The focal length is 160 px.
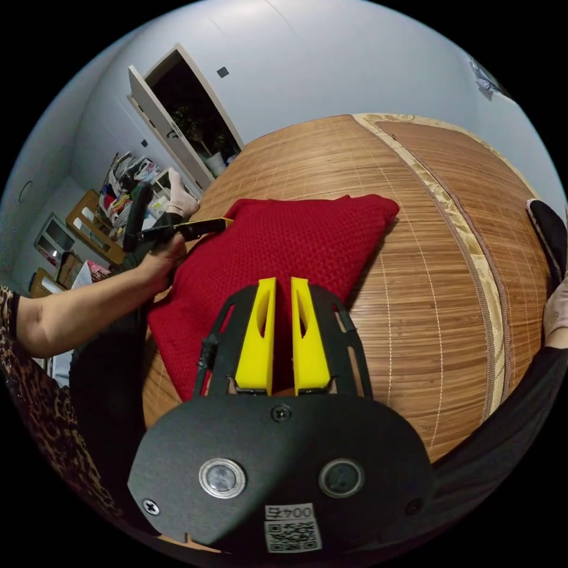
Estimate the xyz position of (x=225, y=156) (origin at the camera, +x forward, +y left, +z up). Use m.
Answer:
(2.524, 1.185, 2.587)

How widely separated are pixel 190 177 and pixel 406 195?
2.722 meters

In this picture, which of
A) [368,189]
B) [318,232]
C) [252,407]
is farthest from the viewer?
[368,189]

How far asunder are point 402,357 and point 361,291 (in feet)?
0.310

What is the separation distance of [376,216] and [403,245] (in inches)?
2.56

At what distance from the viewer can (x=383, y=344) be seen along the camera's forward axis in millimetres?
159

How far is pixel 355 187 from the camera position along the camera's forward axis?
0.291 m

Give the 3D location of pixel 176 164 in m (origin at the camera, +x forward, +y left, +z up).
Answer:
(1.638, 1.563, 1.755)

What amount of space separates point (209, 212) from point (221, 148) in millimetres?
3326

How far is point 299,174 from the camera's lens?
39.3cm

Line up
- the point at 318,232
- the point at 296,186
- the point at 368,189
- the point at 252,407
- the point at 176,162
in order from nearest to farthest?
1. the point at 252,407
2. the point at 318,232
3. the point at 368,189
4. the point at 296,186
5. the point at 176,162

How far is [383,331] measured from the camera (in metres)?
0.165

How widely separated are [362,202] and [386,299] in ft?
0.429

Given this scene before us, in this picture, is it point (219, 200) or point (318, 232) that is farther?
point (219, 200)

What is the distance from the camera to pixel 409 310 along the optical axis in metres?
0.161

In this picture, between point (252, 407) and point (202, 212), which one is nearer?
point (252, 407)

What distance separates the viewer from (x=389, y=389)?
13.3cm

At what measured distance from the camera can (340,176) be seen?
1.082 ft

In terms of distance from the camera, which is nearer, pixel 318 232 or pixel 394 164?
pixel 318 232

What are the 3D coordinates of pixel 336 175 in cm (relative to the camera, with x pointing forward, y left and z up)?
(33.6, -12.3, 27.2)

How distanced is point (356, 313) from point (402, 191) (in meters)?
0.268

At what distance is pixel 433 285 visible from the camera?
159 millimetres

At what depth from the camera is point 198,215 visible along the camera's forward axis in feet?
1.714
